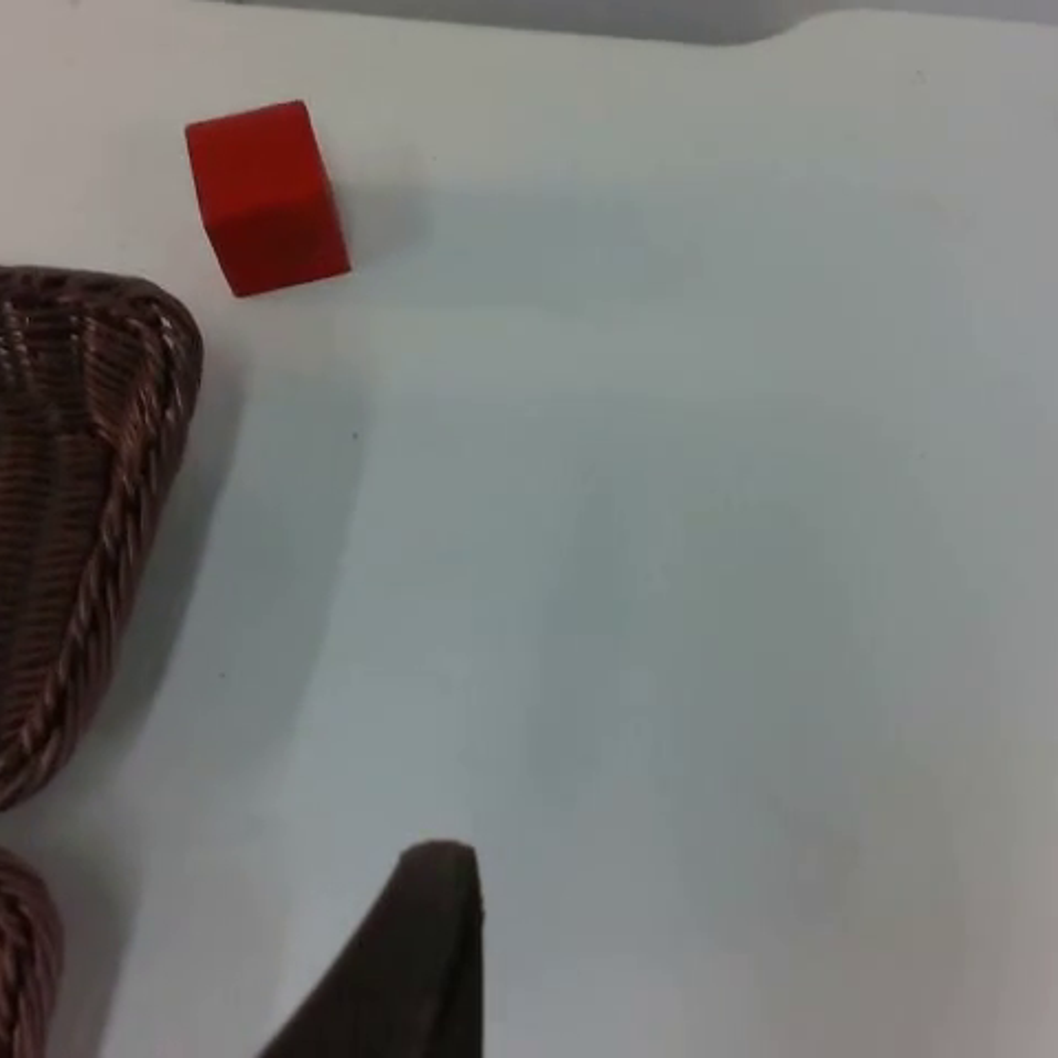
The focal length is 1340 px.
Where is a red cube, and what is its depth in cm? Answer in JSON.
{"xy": [267, 197], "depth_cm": 51.0}
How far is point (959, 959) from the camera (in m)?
0.419
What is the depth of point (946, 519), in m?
0.488
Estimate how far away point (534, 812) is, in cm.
44.8
